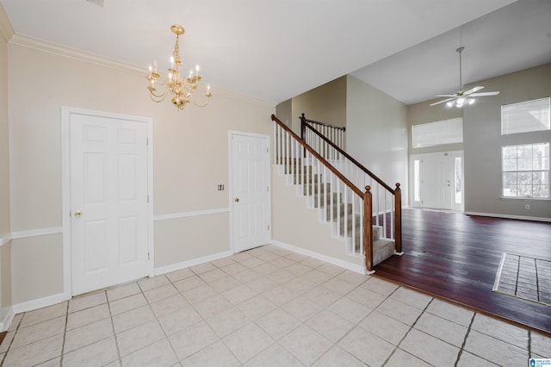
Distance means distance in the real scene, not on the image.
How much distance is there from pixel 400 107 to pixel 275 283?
8183 mm

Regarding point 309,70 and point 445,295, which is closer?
point 445,295

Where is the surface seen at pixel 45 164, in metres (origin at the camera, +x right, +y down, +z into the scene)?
(-2.52, -0.21, 2.41)

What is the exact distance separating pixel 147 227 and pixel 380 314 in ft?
9.89

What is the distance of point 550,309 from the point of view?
2.15 metres

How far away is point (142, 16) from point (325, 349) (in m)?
3.31

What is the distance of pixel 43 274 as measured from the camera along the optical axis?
7.89 ft

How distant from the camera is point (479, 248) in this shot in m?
3.87

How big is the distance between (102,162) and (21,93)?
952 mm

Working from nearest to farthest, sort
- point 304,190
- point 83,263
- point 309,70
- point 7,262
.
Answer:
point 7,262, point 83,263, point 309,70, point 304,190

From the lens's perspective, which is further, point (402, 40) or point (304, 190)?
point (304, 190)

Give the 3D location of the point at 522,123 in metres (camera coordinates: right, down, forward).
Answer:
(6.75, -1.64, 6.04)

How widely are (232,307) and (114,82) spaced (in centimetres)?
309

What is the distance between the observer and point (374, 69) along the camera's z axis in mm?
5496

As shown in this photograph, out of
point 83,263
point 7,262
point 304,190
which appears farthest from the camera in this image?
point 304,190

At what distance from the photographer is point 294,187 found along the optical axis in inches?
159

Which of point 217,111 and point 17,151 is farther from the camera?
point 217,111

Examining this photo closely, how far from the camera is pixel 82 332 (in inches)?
78.2

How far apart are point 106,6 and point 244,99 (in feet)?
7.58

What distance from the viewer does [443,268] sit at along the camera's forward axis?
3.12 metres

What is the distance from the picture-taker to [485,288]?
8.40ft

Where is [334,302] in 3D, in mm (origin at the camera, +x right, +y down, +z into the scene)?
(637, 1288, 2381)

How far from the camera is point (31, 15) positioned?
2010 millimetres
